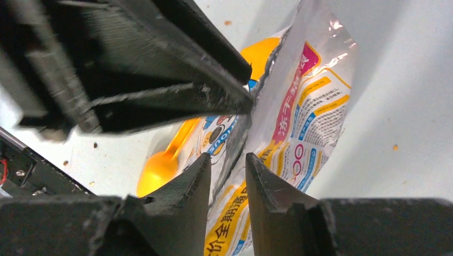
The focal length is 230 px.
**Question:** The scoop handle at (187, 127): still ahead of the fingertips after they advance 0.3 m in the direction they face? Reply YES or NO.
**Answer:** NO

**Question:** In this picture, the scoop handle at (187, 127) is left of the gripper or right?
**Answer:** Left

